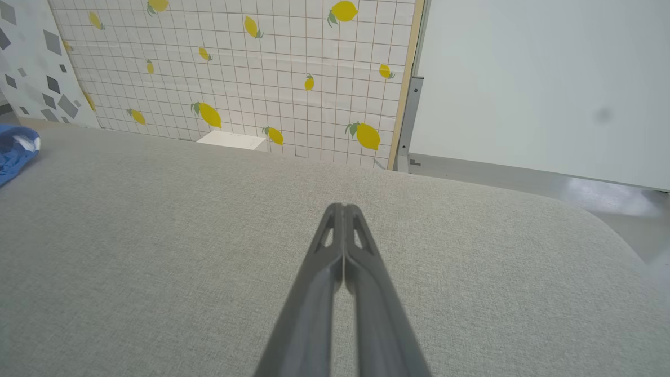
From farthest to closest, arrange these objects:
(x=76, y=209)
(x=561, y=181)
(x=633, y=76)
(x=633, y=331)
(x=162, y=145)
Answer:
(x=561, y=181) > (x=633, y=76) > (x=162, y=145) > (x=76, y=209) > (x=633, y=331)

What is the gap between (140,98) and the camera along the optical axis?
1.062m

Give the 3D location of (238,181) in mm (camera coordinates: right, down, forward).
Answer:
(-137, -10, 395)

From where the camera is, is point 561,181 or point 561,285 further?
point 561,181

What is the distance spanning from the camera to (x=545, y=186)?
3.541 feet

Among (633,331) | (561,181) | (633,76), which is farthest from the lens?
(561,181)

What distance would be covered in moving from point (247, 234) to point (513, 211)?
35.0 cm

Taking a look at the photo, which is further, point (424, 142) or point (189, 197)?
point (424, 142)

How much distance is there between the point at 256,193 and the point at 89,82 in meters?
1.205

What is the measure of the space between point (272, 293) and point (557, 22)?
3.489ft

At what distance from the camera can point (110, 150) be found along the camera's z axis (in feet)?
1.511

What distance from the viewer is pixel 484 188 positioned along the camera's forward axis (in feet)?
1.427

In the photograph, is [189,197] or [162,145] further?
[162,145]

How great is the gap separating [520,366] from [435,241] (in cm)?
13.4

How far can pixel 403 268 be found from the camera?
11.14 inches

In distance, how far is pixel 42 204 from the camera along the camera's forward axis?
1.087 ft

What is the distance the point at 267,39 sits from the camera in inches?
33.13

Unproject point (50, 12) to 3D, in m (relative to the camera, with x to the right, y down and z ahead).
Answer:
(-1.034, -0.640, 0.933)

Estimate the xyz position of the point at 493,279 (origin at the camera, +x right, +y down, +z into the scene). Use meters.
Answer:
(0.158, 0.091, 0.278)

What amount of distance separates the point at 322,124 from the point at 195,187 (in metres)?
0.639

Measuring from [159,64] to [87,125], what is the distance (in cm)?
57.5

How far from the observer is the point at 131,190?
1.183 ft

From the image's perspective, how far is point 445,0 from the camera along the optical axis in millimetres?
822
